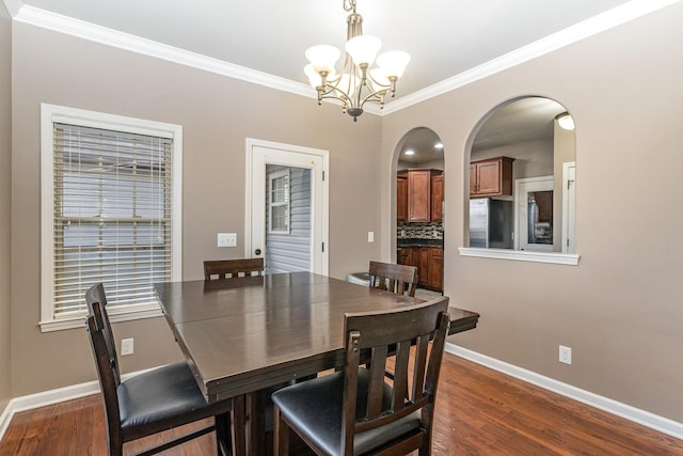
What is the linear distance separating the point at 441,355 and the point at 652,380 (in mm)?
1906

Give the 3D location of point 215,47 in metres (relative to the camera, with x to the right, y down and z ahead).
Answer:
(-1.03, -1.47, 2.76)

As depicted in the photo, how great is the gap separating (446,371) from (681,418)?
1458mm

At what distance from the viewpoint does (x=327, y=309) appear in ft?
5.39

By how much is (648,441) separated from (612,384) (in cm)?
36

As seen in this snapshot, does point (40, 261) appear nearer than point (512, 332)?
Yes

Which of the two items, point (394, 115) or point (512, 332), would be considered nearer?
point (512, 332)

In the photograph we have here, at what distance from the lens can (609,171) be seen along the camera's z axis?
2334 millimetres

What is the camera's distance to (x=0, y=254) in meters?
2.05

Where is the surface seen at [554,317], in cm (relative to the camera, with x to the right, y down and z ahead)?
(164, 69, 261)

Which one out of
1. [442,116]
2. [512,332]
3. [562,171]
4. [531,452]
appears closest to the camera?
[531,452]

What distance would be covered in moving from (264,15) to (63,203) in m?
1.95

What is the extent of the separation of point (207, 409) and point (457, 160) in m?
2.89

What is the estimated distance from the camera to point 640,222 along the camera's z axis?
220 centimetres

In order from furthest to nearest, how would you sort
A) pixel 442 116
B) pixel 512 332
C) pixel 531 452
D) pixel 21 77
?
pixel 442 116, pixel 512 332, pixel 21 77, pixel 531 452

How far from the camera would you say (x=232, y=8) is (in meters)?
2.25

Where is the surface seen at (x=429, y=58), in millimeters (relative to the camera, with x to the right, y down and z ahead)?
(751, -1448, 2887)

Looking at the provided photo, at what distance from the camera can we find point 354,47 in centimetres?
177

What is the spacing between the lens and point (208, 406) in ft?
4.57

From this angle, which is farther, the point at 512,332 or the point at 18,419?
the point at 512,332

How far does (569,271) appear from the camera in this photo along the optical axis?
2531mm

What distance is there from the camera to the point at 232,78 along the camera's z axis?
10.2ft

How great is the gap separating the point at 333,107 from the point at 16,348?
3.33 metres
